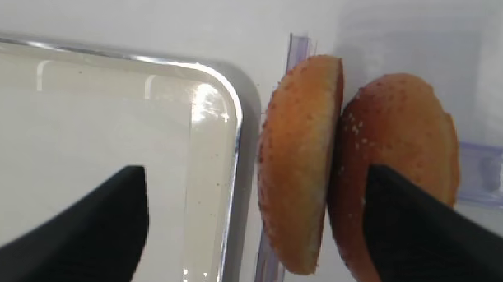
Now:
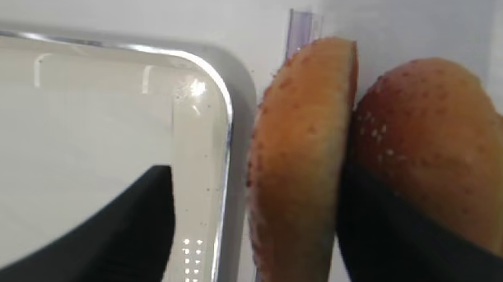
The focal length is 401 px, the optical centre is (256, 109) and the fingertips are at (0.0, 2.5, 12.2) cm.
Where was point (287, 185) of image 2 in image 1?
[291, 156]
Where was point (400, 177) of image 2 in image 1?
[371, 158]
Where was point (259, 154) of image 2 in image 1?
[269, 136]
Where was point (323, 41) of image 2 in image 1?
[316, 57]
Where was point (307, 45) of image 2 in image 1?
[304, 60]
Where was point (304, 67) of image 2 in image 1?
[302, 74]
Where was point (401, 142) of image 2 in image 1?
[372, 133]
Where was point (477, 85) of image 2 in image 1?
[430, 91]
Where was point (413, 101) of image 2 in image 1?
[382, 103]
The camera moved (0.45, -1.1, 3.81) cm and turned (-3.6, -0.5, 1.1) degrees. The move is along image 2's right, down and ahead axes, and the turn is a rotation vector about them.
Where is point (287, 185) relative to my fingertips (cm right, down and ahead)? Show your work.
In image 1: (291, 156)
Lens distortion: small
Corrected for the turn = (291, 156) rotated by (3.6, 0.5, -1.1) degrees = (295, 130)
Parallax in y = 130 - 185 = -55 px
Pixels from centre = 130 - 109 = 21 px
Depth = (focal length * move down - pixels from centre * move ahead) / parallax = (401 * (-1.1) - 21 * 3.81) / (-55) = (-441.1 - 80.01) / (-55) = -521.11 / (-55) = 9.5 cm
Right of the camera = (x - centre x) * depth / focal length = (287 - 256) * 9.5 / 401 = 0.7 cm
Down from the camera = (y - centre y) * depth / focal length = (185 - 109) * 9.5 / 401 = 1.8 cm
Offset = (right, down, depth) - fingertips = (0.7, 1.8, 9.5) - (0.0, 2.5, 12.2) = (0.7, -0.7, -2.7) cm
Between the fingers? maybe
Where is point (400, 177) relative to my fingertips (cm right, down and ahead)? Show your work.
In image 1: (371, 158)
Lens distortion: small
Corrected for the turn = (371, 158) rotated by (3.6, 0.5, -1.1) degrees = (375, 130)
Parallax in y = 130 - 177 = -47 px
Pixels from centre = 130 - 109 = 21 px
Depth = (focal length * move down - pixels from centre * move ahead) / parallax = (401 * (-1.1) - 21 * 3.81) / (-47) = (-441.1 - 80.01) / (-47) = -521.11 / (-47) = 11.1 cm
Right of the camera = (x - centre x) * depth / focal length = (400 - 256) * 11.1 / 401 = 4.0 cm
Down from the camera = (y - centre y) * depth / focal length = (177 - 109) * 11.1 / 401 = 1.9 cm
Offset = (right, down, depth) - fingertips = (4.0, 1.9, 11.1) - (0.0, 2.5, 12.2) = (4.0, -0.6, -1.1) cm
Between the fingers? maybe
